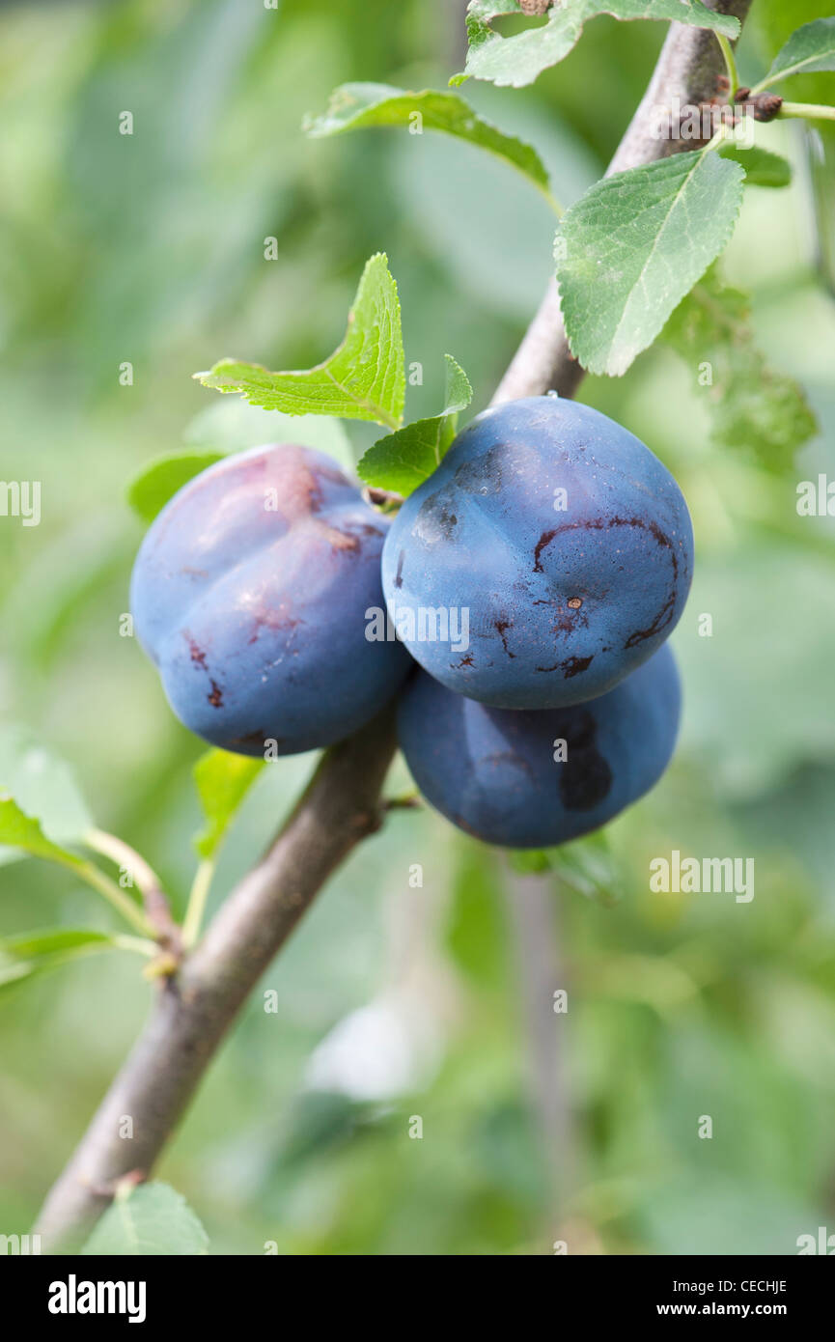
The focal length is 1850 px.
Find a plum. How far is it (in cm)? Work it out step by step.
Location: (267, 601)
Opposite edges: (248, 451), (286, 752)
Apparent span = sqrt((286 - 248)^2 + (752 - 451)^2) = 303 px
Real span: about 4.5 cm
Distance from the camera = focal length * real span / apparent span = 1850 * 4.5 / 303 = 27.5 cm
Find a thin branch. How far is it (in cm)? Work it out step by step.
Location: (219, 983)
Opposite edges: (45, 1248), (392, 716)
Apparent span = sqrt((392 - 45)^2 + (1248 - 716)^2) = 635 px
Real span: about 10.4 cm
Distance from the camera = focal length * real span / apparent span = 1850 * 10.4 / 635 = 30.3 cm
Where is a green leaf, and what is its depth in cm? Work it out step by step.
Location: (432, 119)
Opposite edges: (330, 97), (540, 158)
Apparent span = sqrt((540 - 330)^2 + (158 - 97)^2) = 219 px
Real span: about 3.4 cm
Distance from the camera = focal length * real span / apparent span = 1850 * 3.4 / 219 = 28.7 cm
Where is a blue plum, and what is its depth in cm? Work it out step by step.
Location: (539, 557)
Opposite edges: (433, 675), (643, 444)
Apparent span = sqrt((643 - 433)^2 + (675 - 444)^2) = 312 px
Real span: about 4.2 cm
Distance from the camera = focal length * real span / apparent span = 1850 * 4.2 / 312 = 24.9 cm
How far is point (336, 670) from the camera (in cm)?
27.3
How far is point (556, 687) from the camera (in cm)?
25.2
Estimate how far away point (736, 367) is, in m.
0.32
